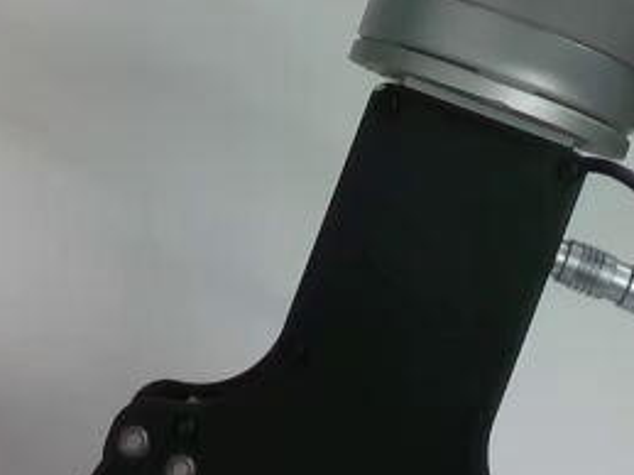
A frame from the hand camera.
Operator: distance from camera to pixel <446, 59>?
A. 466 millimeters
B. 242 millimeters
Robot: B
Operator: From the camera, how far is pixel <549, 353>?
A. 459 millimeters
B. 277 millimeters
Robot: A
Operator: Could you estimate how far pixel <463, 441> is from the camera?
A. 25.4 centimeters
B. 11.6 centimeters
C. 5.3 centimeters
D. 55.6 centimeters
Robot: A
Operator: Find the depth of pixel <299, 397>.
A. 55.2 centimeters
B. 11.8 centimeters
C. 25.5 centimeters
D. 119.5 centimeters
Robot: C
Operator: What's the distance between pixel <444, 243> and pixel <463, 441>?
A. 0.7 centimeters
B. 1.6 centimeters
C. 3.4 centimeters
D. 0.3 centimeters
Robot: C
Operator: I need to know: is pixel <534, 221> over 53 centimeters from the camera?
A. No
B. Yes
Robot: A
